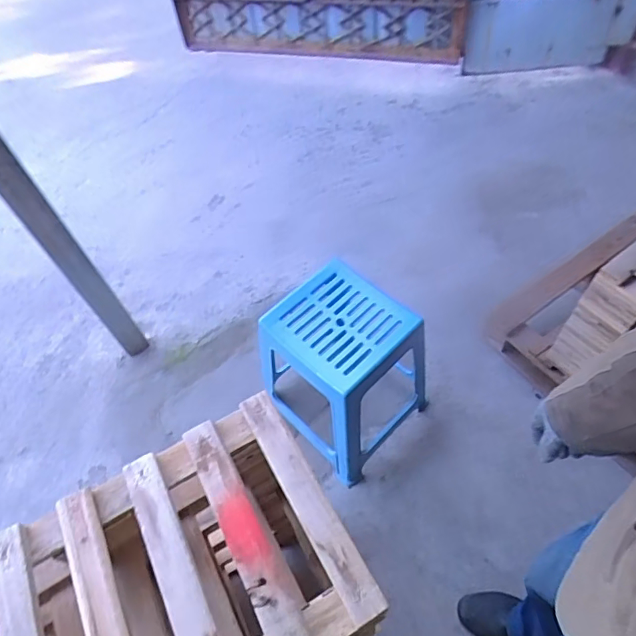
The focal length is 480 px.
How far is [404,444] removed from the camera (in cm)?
135.3

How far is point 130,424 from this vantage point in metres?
1.424

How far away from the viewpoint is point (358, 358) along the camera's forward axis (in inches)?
41.14

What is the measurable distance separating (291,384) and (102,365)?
0.619m

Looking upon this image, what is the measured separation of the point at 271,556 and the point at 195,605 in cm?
11.1

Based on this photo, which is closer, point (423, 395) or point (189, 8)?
point (423, 395)

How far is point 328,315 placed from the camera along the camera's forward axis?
43.58 inches

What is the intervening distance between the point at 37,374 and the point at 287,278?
867 millimetres

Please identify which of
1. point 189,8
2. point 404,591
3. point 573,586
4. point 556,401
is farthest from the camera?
point 189,8

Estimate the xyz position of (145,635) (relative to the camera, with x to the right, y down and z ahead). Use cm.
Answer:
(-26.1, 48.1, 72.6)

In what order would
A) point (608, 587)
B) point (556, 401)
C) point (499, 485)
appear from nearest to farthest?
point (608, 587)
point (556, 401)
point (499, 485)

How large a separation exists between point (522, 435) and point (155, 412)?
3.498 ft

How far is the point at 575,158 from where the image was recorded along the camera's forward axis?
1.871 metres

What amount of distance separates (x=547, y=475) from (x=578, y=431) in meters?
0.749

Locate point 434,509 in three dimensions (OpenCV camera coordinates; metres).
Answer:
(0.304, 0.498, 1.251)

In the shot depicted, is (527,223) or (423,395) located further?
(527,223)

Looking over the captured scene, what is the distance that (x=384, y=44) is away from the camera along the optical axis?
1.995 metres

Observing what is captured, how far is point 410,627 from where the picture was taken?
44.01 inches

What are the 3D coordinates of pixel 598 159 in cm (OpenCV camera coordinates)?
(107.2, -60.6, 183.5)

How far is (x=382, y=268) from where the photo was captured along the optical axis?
1.643m

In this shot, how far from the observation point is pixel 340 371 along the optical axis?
102.7 cm

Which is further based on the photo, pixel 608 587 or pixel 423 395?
pixel 423 395

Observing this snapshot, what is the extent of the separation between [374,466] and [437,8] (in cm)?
182.4
